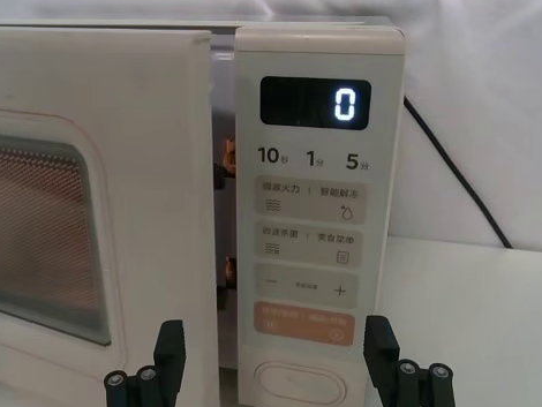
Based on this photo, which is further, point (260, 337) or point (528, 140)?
point (528, 140)

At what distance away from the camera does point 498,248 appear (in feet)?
1.774

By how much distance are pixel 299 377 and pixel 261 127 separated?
16.0 centimetres

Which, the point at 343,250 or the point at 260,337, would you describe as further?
the point at 260,337

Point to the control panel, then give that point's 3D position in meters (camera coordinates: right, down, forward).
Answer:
[318,215], at (0.025, 0.006, 0.241)

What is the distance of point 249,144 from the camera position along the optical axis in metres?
0.233

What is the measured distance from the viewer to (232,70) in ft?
0.726

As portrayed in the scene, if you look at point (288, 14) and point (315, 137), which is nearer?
point (315, 137)

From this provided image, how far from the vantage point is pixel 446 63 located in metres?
0.474

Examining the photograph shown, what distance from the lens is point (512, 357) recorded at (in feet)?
1.251

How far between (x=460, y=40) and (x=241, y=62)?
1.103 feet

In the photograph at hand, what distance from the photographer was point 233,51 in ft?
0.712

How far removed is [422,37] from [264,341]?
357 mm

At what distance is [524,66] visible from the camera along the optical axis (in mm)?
458

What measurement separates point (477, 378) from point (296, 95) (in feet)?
0.907

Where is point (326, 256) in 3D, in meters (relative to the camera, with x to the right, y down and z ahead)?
(0.030, 0.028, 0.249)

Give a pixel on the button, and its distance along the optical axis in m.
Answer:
(296, 379), 0.289 m

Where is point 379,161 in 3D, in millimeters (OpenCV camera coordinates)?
(53, -20, 223)

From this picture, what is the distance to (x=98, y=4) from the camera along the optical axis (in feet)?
1.736
